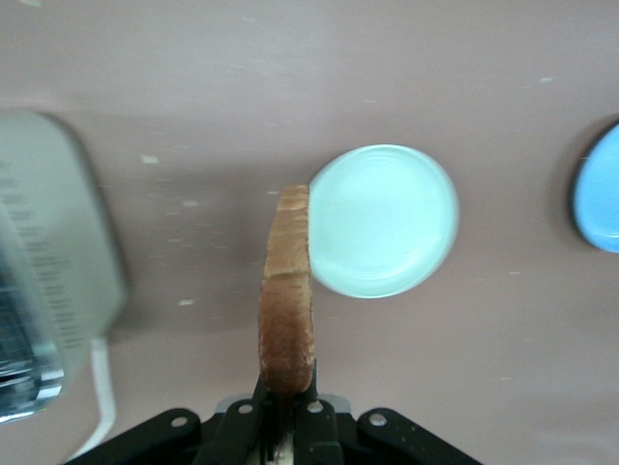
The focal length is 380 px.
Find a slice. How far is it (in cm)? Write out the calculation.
Position in the image: (287, 300)
Opposite edges: (260, 290), (311, 290)
Apparent size = 311 - 260 = 51 px
Physical size ≈ 1.8 cm
Depth = focal length × physical size / apparent size = 380 × 1.8 / 51 = 13.4 cm
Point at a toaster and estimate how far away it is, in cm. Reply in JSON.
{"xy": [48, 252], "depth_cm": 28.7}
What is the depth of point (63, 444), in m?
0.54
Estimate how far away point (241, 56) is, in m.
0.41
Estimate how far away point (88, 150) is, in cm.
38.8
